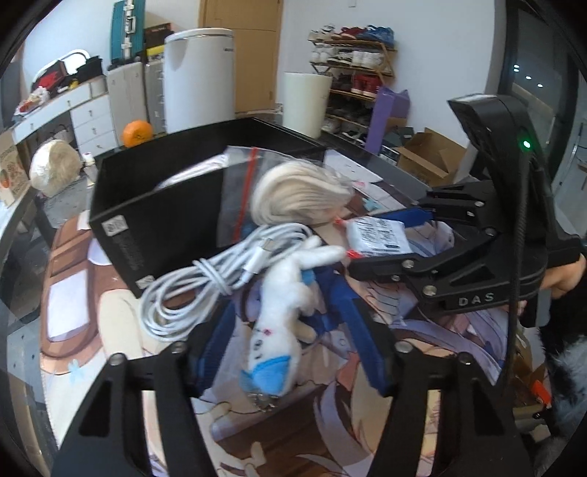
### Point 236,215: less than 30 cm from camera? True or false?
true

### Point 387,182: less than 46 cm from camera? True or false?
true

### Point 251,84: less than 300 cm from camera? True or false?
true

### Point 201,242: less than 12 cm from camera? True or false?
false

### Point 153,202: less than 4.7 cm from camera? True or false?
false

